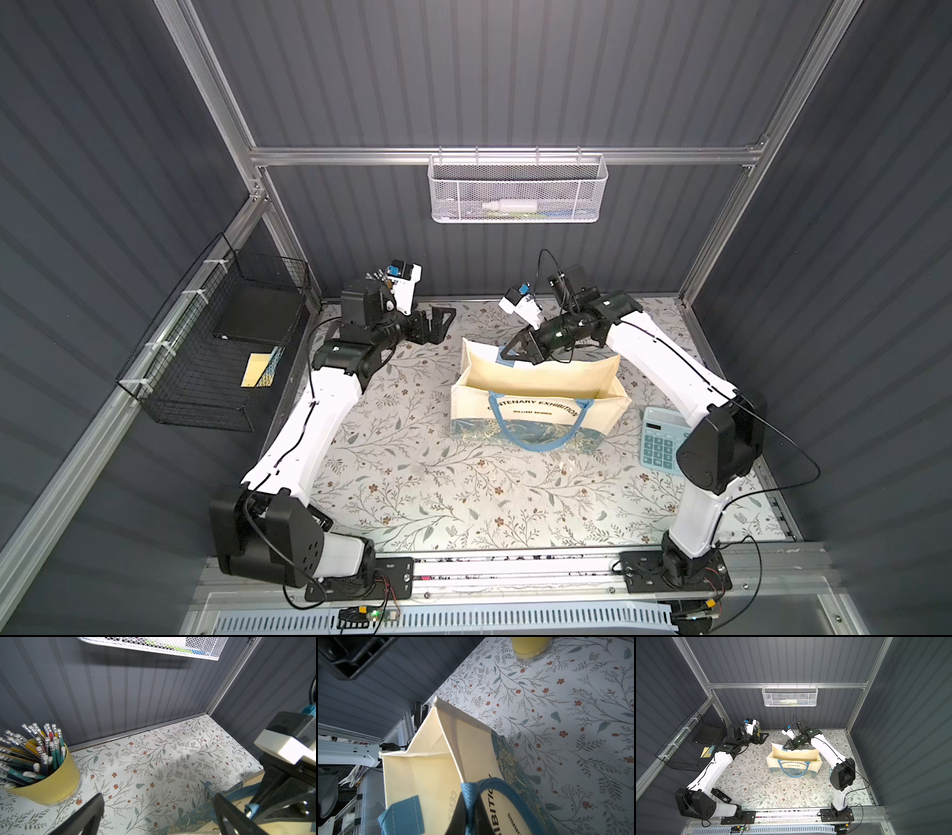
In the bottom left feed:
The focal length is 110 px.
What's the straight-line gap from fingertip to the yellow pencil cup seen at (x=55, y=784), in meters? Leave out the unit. 0.267
